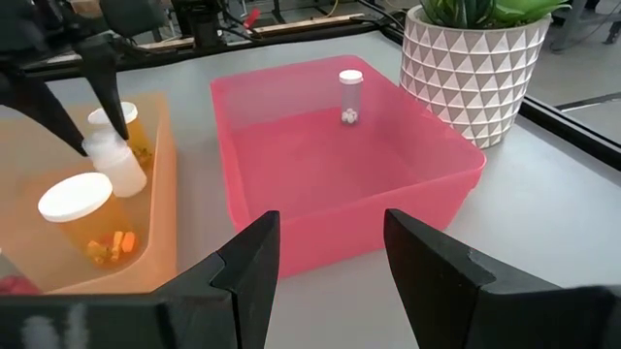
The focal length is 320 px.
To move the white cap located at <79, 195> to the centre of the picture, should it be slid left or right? right
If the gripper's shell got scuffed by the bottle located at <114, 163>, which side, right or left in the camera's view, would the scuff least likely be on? right
